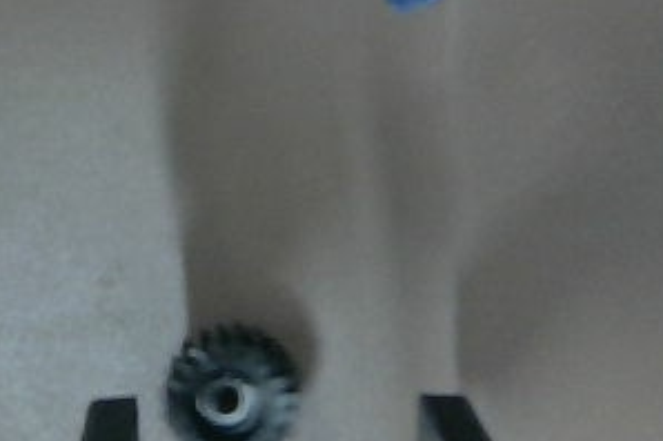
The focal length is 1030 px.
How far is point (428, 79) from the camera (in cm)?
16.3
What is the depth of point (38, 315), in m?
0.180
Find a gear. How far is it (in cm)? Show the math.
Position in the image: (232, 384)
Endpoints: (167, 393), (297, 393)
Size in pixels = 297 − 167 = 130 px
Actual size ≈ 2.2 cm
Distance from the camera = focal length × actual size / size in pixels = 1030 × 2.2 / 130 = 17.4 cm
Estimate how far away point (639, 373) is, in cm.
16.7
